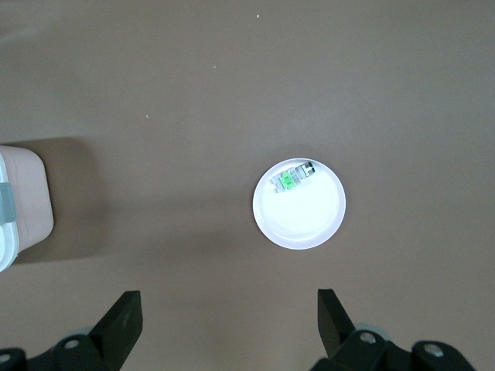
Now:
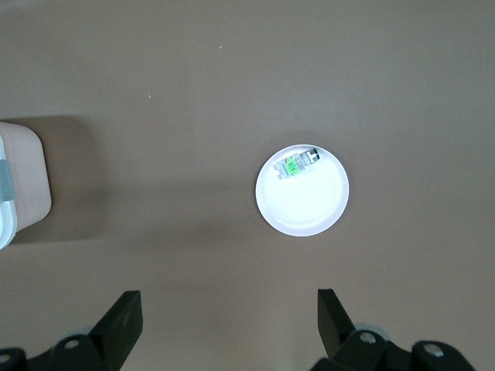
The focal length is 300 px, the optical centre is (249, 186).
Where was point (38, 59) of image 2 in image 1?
[40, 84]
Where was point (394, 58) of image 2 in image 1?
[384, 71]
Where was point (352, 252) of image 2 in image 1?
[352, 263]
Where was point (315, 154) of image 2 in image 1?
[311, 168]
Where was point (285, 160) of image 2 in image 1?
[281, 174]
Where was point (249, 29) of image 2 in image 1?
[241, 49]
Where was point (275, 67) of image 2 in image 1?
[268, 84]
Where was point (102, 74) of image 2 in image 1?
[101, 96]
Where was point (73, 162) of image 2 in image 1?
[74, 182]
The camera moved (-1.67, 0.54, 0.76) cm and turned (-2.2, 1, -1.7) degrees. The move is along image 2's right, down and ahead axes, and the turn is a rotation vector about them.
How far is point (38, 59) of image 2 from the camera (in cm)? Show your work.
Match in image 1: (40, 84)
Lens distortion: small
With the camera's turn undone = (40, 84) rotated by (2.2, -1, 1.7) degrees = (32, 63)
Disparity in x = 32 − 38 = -6 px, too small to triangulate
Depth by eye ≈ 58.0 cm
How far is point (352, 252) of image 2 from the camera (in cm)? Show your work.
Match in image 1: (352, 263)
Lens distortion: small
With the camera's turn undone = (352, 263) rotated by (2.2, -1, 1.7) degrees = (343, 253)
Disparity in x = 343 − 352 = -9 px, too small to triangulate
Depth by eye ≈ 62.6 cm
